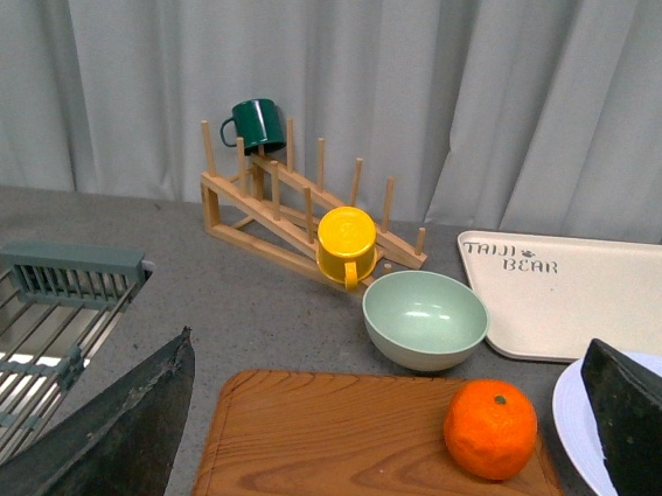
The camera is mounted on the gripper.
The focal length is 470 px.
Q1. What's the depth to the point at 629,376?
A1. Around 8.2 centimeters.

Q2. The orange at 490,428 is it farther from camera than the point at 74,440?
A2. Yes

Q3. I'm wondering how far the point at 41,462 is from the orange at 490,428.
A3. They're about 34.9 centimeters apart.

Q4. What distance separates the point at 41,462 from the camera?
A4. 6.4 centimeters or so.

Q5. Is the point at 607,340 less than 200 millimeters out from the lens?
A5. No

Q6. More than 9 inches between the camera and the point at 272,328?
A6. Yes

